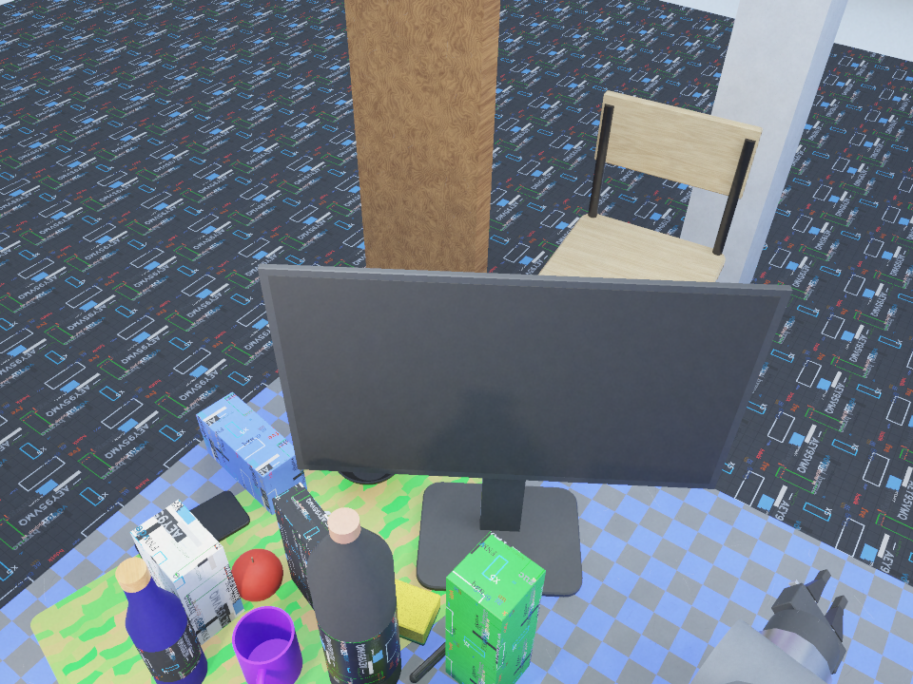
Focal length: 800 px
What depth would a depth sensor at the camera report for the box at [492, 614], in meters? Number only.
0.788
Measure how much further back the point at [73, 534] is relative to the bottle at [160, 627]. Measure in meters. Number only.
1.269
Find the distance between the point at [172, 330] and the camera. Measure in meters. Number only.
2.692
